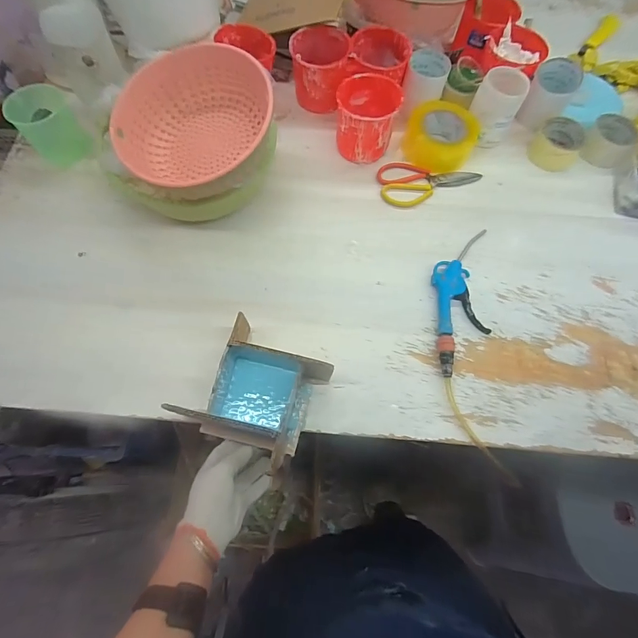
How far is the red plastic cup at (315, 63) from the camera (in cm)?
76.4
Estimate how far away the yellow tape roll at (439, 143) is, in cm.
74.9
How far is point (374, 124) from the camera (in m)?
0.675
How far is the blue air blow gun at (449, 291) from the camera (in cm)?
63.7
